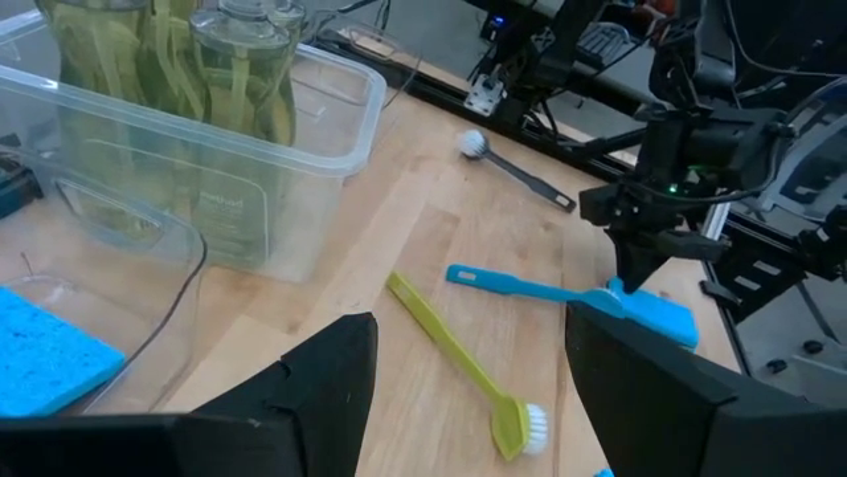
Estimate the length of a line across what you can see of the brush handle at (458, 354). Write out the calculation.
Actual span ≈ 15.1 cm
Edge pixels: (390, 274), (497, 400)
Span in the image = sqrt((497 - 390)^2 + (400 - 274)^2) = 165 px
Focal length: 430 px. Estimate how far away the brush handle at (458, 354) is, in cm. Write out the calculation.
Distance from the camera = focal length * actual span / span in the image = 430 * 15.1 / 165 = 39.4 cm
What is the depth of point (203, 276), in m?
0.363
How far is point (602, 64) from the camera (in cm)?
103.2
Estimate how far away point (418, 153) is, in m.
0.625
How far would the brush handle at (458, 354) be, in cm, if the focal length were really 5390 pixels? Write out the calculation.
Distance from the camera = focal length * actual span / span in the image = 5390 * 15.1 / 165 = 493.3 cm
